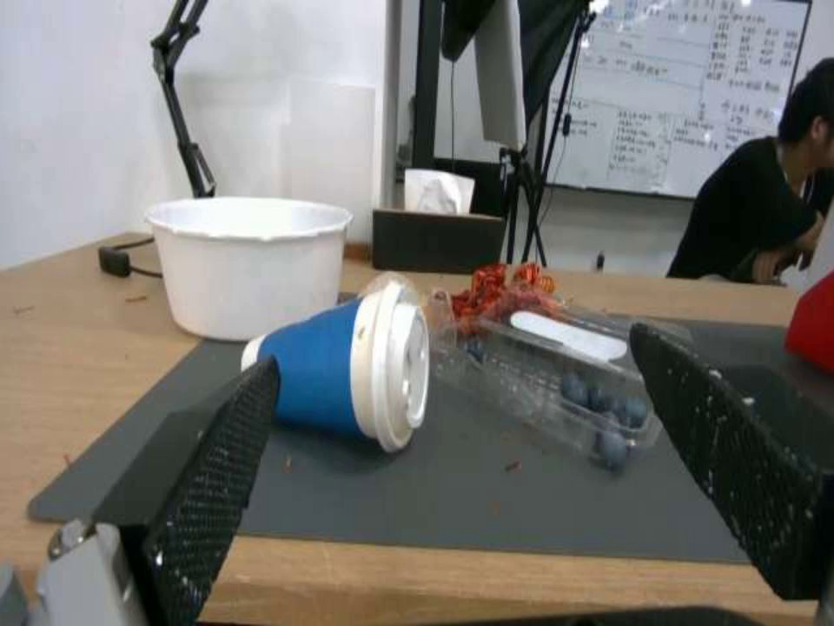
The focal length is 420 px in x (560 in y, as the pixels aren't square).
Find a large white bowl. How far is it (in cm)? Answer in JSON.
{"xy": [250, 263], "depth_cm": 40.4}
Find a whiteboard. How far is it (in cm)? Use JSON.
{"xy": [685, 79], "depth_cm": 242.4}
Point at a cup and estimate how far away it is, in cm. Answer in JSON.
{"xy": [354, 362], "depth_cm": 25.9}
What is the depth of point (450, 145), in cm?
264.4
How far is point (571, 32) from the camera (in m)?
1.360
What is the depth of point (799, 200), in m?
1.492
